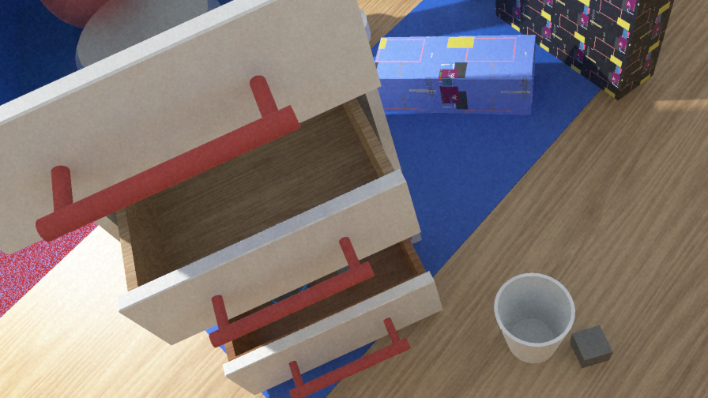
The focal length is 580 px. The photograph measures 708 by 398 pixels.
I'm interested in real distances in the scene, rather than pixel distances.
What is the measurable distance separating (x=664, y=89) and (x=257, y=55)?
1.963 feet

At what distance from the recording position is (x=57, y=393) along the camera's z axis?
0.668 meters

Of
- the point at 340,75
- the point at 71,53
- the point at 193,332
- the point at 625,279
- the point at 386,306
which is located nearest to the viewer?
the point at 340,75

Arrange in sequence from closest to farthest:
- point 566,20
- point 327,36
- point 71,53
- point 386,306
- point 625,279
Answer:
point 327,36 < point 71,53 < point 386,306 < point 625,279 < point 566,20

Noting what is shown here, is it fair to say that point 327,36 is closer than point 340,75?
Yes

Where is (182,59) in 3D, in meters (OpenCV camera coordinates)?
(-0.073, -0.059, 0.249)

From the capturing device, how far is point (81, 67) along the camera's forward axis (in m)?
0.312

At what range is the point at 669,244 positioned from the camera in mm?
593

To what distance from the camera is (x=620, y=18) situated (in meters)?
0.607

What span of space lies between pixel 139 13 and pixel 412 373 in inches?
16.61

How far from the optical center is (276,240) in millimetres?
391

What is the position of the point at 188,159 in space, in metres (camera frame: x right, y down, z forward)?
(-0.071, -0.017, 0.250)

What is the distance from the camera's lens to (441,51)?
0.713 m

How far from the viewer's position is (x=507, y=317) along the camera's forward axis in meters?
0.558

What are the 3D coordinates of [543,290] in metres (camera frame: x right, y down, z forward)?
(0.173, 0.084, 0.534)

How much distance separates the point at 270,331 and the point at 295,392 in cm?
9.8

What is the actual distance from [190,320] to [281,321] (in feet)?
0.689

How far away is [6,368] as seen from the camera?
0.701 metres

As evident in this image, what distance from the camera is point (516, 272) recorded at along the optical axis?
0.616 metres

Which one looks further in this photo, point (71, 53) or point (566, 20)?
point (566, 20)

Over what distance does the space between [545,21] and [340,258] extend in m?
0.460

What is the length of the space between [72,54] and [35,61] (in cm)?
2.8

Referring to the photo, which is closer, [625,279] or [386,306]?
[386,306]
